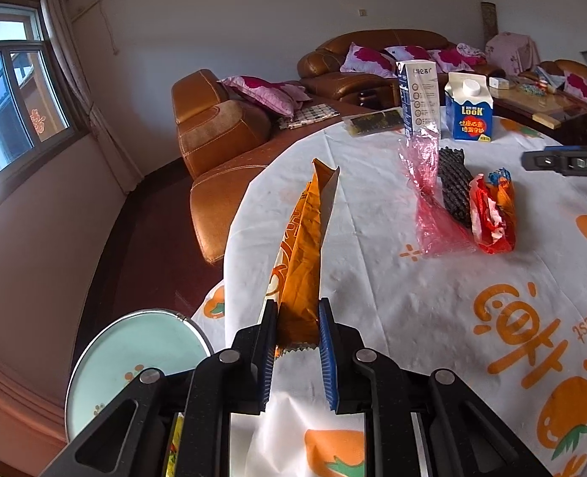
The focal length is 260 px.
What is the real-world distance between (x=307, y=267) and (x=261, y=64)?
268.9 centimetres

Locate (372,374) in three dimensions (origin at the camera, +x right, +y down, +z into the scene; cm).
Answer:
(2.3, 4.0, 6.7)

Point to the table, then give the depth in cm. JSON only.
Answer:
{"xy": [380, 286], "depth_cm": 19.2}

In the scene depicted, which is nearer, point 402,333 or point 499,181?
point 402,333

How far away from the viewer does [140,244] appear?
1.650 metres

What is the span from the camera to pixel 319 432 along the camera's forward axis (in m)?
0.115

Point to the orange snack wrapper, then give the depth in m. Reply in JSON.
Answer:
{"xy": [302, 261], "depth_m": 0.135}

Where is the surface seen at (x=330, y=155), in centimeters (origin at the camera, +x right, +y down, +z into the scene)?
(5.5, -12.4, 37.2)

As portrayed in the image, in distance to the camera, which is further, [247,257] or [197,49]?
[197,49]

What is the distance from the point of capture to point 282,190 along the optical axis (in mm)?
324

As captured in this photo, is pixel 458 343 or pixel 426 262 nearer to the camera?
pixel 458 343

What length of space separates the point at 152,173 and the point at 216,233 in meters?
2.053

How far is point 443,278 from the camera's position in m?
0.182

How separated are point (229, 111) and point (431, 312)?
120.1 centimetres

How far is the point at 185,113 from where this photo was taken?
3.833ft

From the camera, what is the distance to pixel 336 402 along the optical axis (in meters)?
0.064

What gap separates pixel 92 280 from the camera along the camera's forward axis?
1.260 m

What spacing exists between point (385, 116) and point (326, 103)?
4.337 feet

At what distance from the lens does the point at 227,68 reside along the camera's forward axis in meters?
2.076
